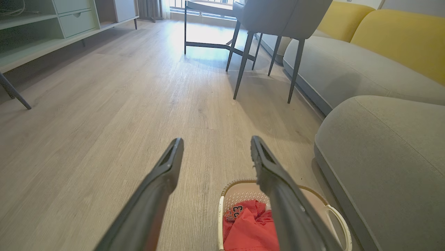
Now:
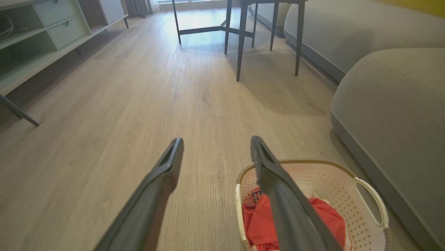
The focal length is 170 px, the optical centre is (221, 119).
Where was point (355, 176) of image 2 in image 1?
[328, 204]
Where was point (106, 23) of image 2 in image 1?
[116, 21]
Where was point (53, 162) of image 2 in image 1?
[40, 149]
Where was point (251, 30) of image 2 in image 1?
[253, 53]
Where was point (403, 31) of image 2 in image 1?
[386, 81]
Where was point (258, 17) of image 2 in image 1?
[261, 43]
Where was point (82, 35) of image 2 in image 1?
[91, 28]
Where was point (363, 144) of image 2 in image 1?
[339, 176]
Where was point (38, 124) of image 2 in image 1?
[30, 107]
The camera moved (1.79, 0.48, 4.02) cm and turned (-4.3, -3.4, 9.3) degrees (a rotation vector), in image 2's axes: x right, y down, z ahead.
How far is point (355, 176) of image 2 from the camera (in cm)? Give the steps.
In image 1: (328, 204)
Lens distortion: small
With the camera's turn undone = (328, 204) rotated by (4.3, 3.4, -9.3) degrees = (351, 173)
Shift in x = 351 - 355 = -4 px, too small to triangulate
Depth ≈ 38.7 cm
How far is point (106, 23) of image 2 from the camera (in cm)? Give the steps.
In image 1: (116, 21)
Lens distortion: small
With the camera's turn undone = (116, 21) rotated by (4.3, 3.4, -9.3) degrees = (110, 25)
Shift in x = 110 - 106 = 4 px, too small to triangulate
Depth ≈ 161.4 cm
